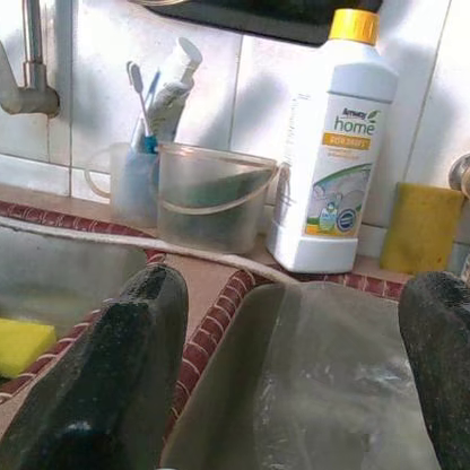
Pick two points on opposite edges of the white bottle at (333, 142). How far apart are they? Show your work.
Physical size ≈ 8.2 cm
Endpoints: (289, 131), (378, 153)
Size in pixels = √((378 - 289)² + (153 - 131)²) = 92 px
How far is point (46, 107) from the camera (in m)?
0.51
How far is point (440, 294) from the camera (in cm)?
8.7
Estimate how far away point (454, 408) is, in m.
0.07
